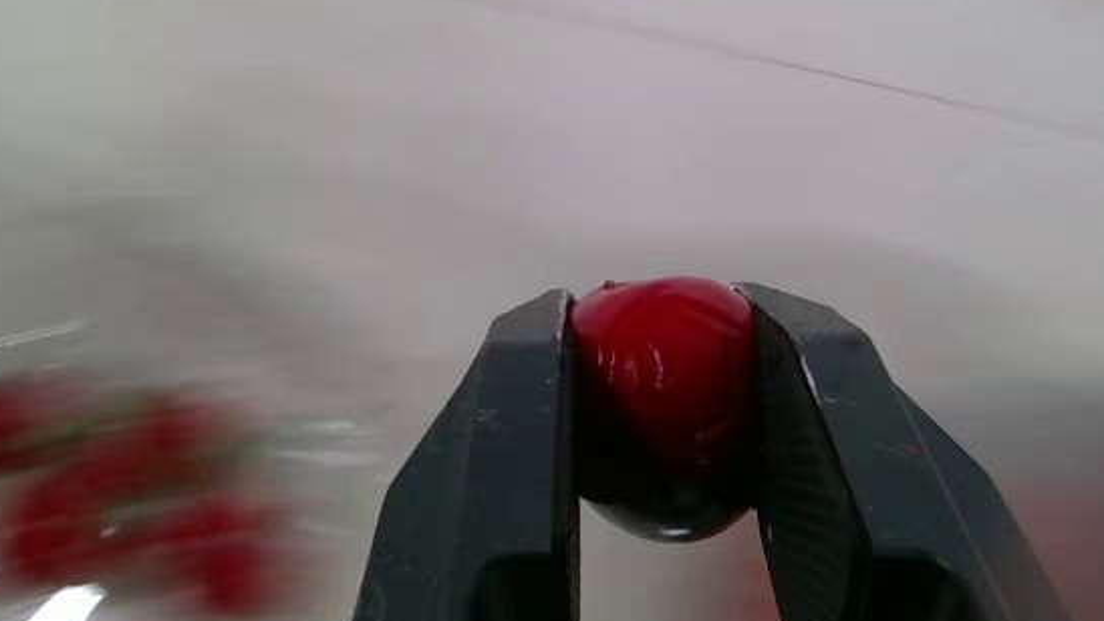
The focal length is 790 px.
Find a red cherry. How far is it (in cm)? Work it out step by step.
Location: (665, 347)
Edge pixels: (662, 279), (662, 537)
Size in pixels = 537 - 279 = 258 px
Actual size ≈ 2.7 cm
Distance = focal length × actual size / size in pixels = 790 × 2.7 / 258 = 8.3 cm
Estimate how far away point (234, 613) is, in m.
0.195
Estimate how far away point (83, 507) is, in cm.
20.7
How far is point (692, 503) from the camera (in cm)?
8.1
